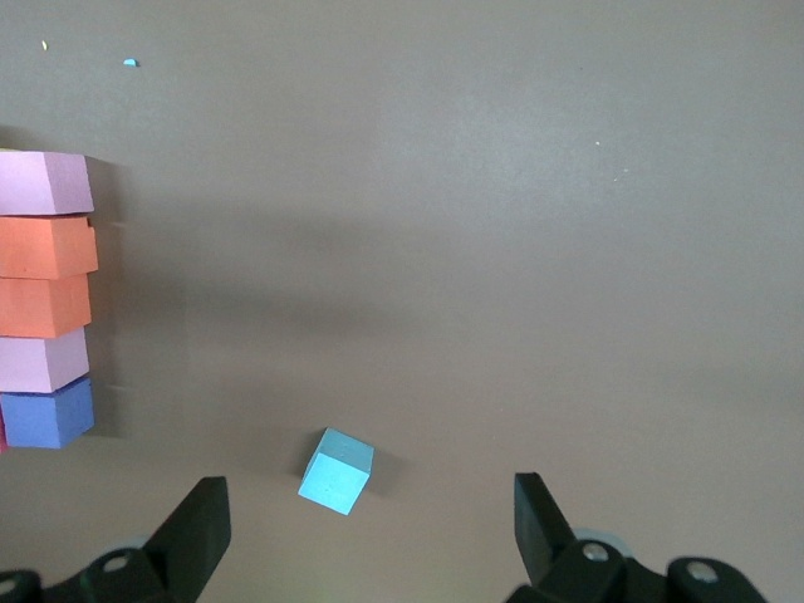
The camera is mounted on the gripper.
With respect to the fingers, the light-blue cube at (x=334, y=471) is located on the left.
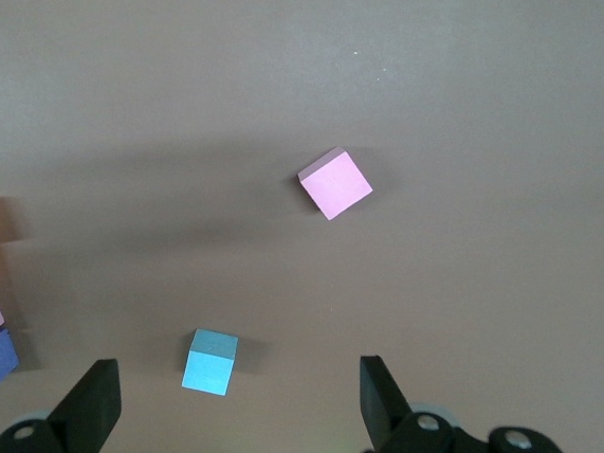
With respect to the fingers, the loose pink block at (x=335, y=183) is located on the right.
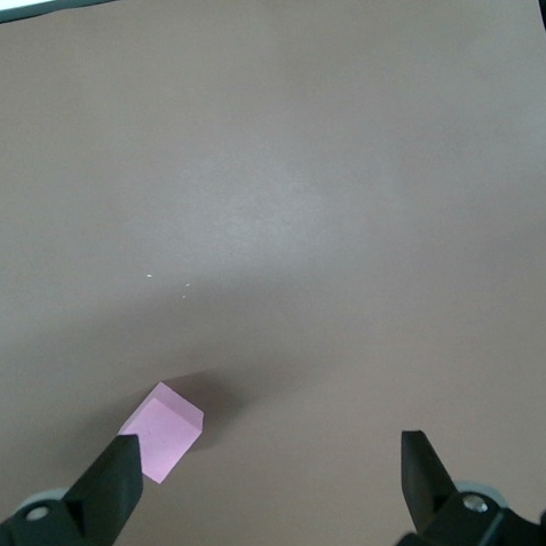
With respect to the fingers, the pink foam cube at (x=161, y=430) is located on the left.
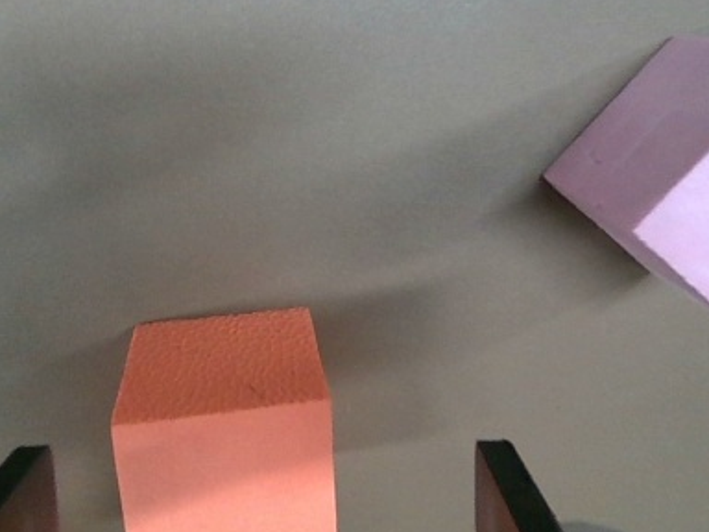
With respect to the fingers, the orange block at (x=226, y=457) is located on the left.
